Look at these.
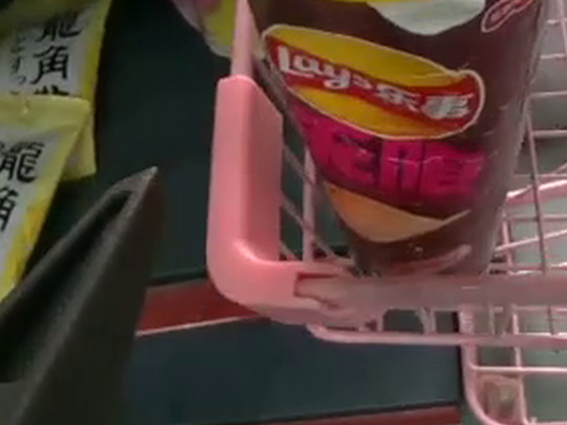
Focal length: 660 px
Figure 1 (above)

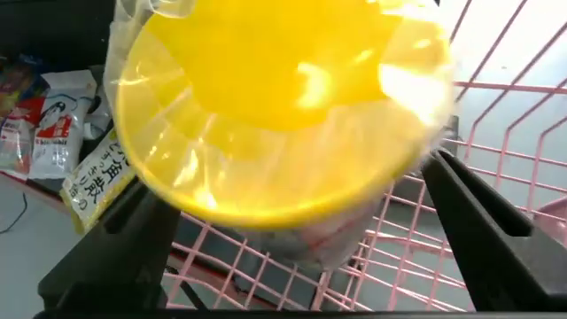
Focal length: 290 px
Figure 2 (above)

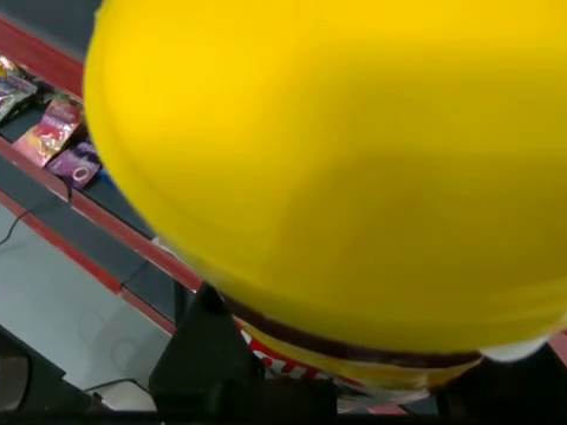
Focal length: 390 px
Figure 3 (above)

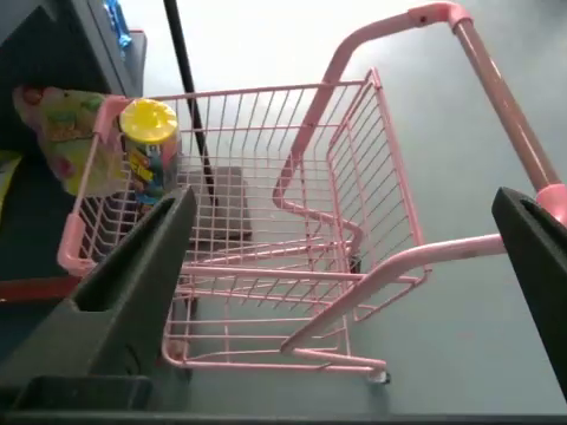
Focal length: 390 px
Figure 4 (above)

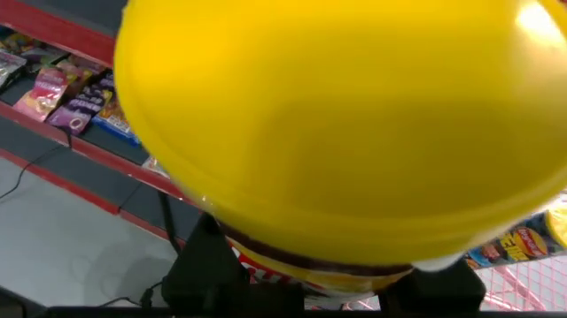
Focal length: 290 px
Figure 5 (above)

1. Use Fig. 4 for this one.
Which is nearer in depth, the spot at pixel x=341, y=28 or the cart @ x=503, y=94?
The cart @ x=503, y=94
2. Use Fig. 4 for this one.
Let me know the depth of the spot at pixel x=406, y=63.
77.2 inches
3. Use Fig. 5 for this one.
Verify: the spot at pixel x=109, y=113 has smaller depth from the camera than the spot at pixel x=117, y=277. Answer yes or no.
Yes
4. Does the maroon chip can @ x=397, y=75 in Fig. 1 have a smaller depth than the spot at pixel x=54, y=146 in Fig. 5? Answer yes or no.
Yes
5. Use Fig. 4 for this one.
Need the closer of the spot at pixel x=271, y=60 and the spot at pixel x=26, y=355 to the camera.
The spot at pixel x=26, y=355
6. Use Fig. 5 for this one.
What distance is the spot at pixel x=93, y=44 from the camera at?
14.8 inches
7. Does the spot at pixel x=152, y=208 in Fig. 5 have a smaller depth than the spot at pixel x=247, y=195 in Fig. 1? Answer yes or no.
No
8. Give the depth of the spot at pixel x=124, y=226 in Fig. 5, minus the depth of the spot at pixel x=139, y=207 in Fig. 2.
41.7 inches
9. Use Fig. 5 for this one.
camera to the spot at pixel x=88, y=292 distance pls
41.1 inches
